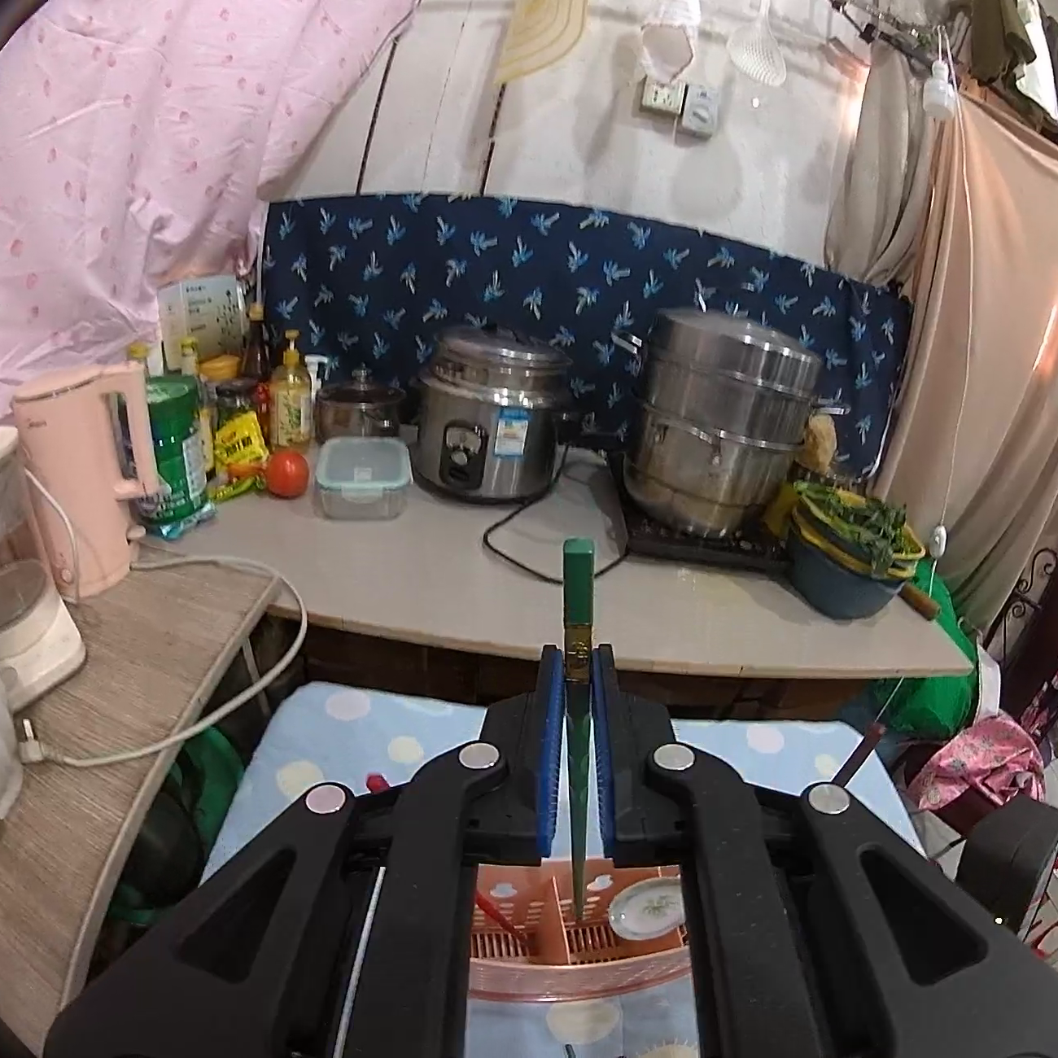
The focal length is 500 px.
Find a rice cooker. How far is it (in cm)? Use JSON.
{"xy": [496, 398], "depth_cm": 72.1}
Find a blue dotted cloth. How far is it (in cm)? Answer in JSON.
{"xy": [329, 732], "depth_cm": 41.9}
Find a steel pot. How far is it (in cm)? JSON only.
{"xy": [351, 409], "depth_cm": 84.7}
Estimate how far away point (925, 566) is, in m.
1.078
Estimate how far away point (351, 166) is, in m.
0.822
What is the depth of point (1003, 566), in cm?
97.1
